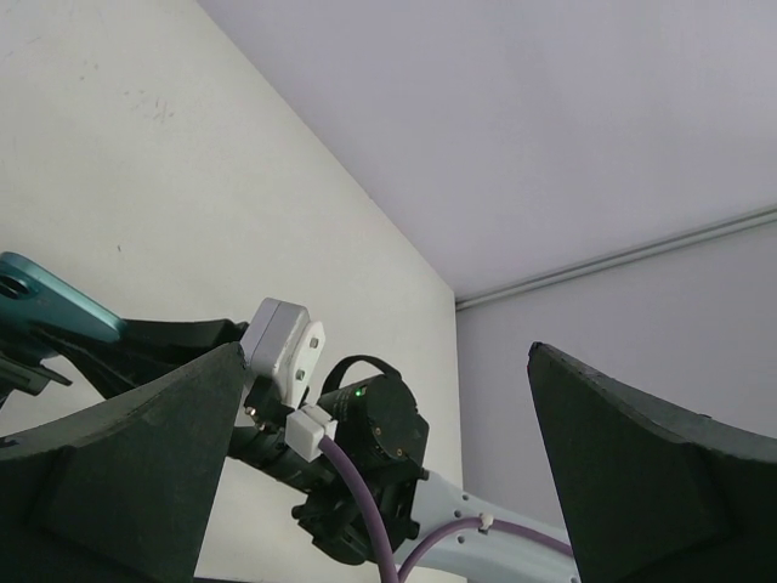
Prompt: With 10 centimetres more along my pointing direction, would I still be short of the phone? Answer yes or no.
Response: no

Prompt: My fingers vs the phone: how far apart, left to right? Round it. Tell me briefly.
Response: My estimate is 18 centimetres to the left.

